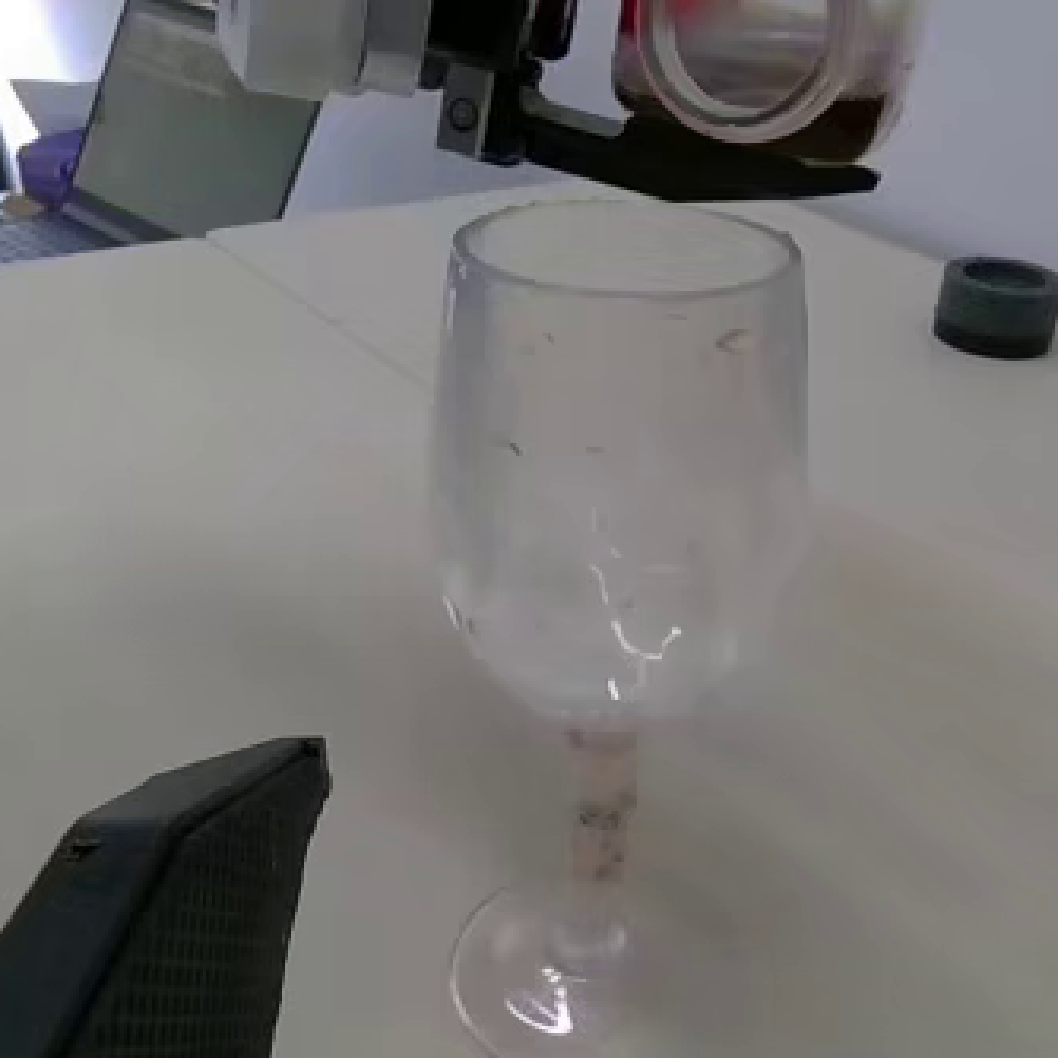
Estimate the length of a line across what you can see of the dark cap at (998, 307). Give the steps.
Physical size ≈ 6.3 cm
Edge pixels: (939, 293), (1055, 322)
Apparent size = √((1055 - 939)² + (322 - 293)²) = 120 px
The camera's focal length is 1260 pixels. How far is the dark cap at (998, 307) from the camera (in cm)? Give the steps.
Distance from the camera = focal length × physical size / apparent size = 1260 × 6.3 / 120 = 66.2 cm
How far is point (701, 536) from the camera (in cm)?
21.0
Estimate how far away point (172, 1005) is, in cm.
7.1
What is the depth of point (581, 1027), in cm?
30.3
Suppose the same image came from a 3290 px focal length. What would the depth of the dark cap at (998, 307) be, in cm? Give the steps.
Distance from the camera = focal length × physical size / apparent size = 3290 × 6.3 / 120 = 172.7 cm
